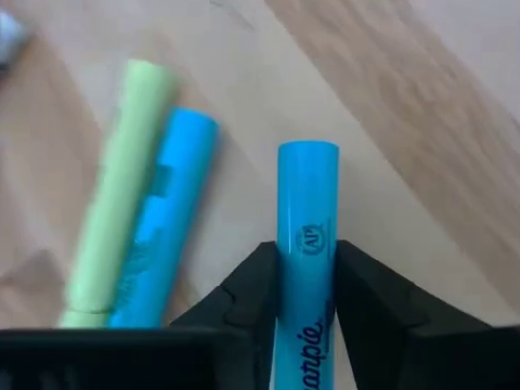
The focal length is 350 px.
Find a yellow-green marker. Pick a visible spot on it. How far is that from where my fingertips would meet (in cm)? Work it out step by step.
Where the fingertips would meet: pixel (307, 259), depth ≈ 11.0 cm
Yellow-green marker: pixel (125, 174), depth ≈ 12.6 cm
Forward = object depth − fingertip depth = 12.6 − 11.0 = 1.6 cm
Right of the fingertips ≈ -6.4 cm
Down from the fingertips ≈ -2.7 cm
Total distance = √(forward² + right² + down²) = √(1.6² + (-6.4)² + (-2.7)²) = 7.1 cm
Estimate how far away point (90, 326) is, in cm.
12.1
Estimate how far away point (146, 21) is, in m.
0.153
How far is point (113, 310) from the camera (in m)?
0.121
